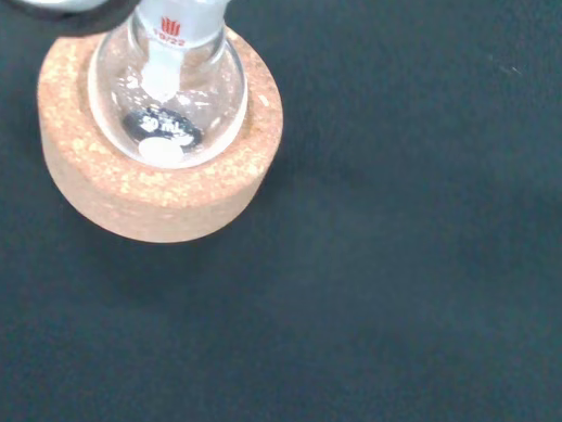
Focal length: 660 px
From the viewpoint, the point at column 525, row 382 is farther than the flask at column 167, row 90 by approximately 4.1 cm.
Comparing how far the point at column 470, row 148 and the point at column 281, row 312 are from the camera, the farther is the point at column 470, row 148.
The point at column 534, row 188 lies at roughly 28.1 cm from the camera.
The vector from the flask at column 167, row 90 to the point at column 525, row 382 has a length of 16.3 cm.
